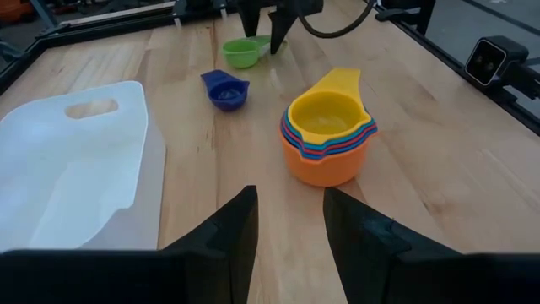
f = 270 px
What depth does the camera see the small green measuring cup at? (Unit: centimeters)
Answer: 41.8 centimetres
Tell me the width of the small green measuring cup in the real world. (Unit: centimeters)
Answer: 7.7 centimetres
